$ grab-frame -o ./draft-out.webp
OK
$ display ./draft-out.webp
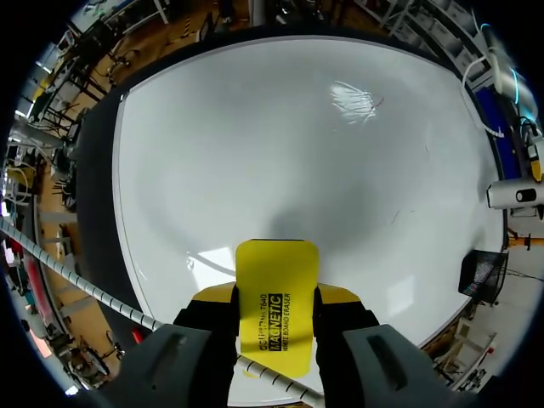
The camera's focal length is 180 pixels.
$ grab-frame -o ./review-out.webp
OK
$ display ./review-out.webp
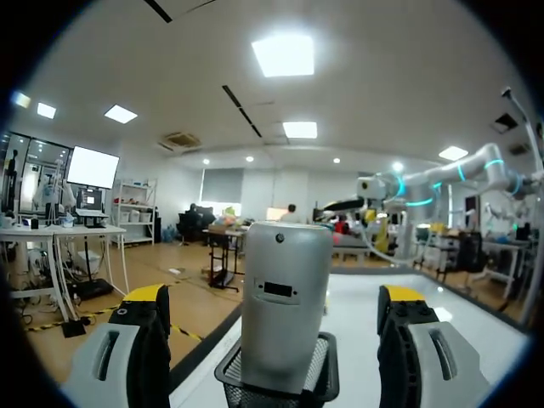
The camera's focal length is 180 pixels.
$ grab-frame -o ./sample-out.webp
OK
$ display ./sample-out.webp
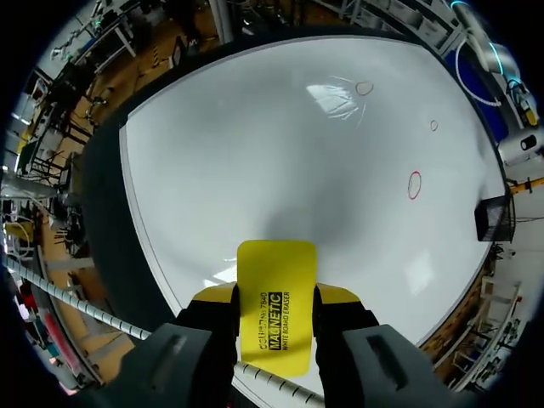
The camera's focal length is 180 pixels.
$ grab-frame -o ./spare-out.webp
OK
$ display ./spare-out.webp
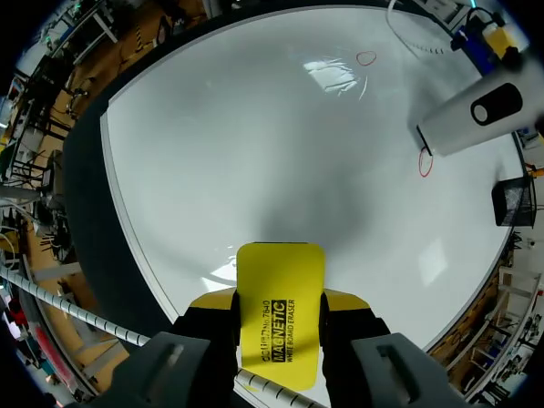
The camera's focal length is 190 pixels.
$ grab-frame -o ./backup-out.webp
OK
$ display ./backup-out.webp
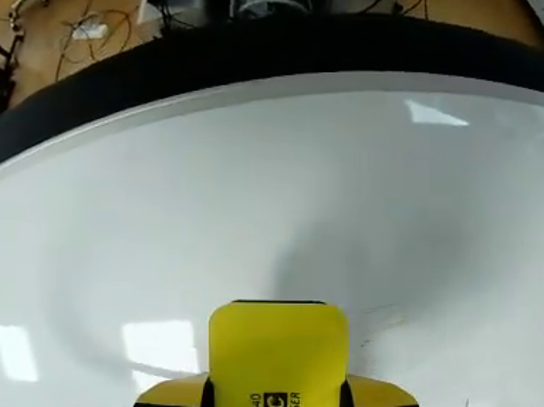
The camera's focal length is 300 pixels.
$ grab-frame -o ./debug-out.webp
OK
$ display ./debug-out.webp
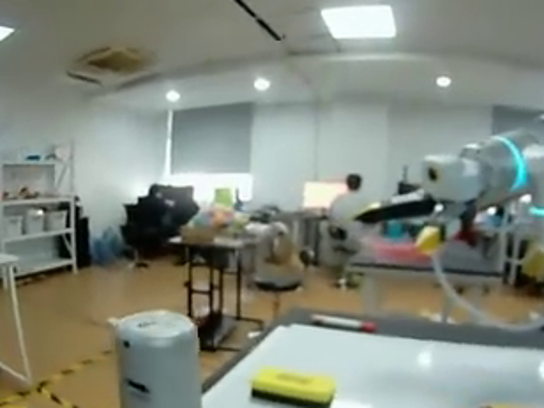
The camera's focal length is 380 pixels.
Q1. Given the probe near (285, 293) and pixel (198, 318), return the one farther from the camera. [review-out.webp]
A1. Pixel (198, 318) is the farther one.

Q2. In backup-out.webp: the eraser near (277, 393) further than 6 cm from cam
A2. Yes

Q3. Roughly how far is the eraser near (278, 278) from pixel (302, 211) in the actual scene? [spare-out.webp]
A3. Best guess: 9.0 cm.

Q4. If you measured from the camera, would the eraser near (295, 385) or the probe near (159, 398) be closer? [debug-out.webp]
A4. The probe, I think.

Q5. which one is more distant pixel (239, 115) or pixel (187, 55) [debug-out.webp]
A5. Looks like pixel (239, 115).

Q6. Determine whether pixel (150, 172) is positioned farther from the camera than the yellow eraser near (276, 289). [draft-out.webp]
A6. Yes

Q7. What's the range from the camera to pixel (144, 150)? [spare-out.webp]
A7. The camera is 18.1 cm from pixel (144, 150).

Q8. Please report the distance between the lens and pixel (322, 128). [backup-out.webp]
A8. Looks like 17.8 cm.

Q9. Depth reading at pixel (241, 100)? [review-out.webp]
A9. Pixel (241, 100) sits about 229.0 cm away.

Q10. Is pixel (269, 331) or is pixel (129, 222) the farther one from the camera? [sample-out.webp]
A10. Pixel (129, 222) is the farther one.

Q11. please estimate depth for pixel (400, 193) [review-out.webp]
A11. 51.6 cm from the camera.

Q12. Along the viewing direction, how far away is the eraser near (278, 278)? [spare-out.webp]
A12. The eraser near (278, 278) sits about 9.2 cm away.

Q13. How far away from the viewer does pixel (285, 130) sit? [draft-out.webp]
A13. Around 18.2 cm.

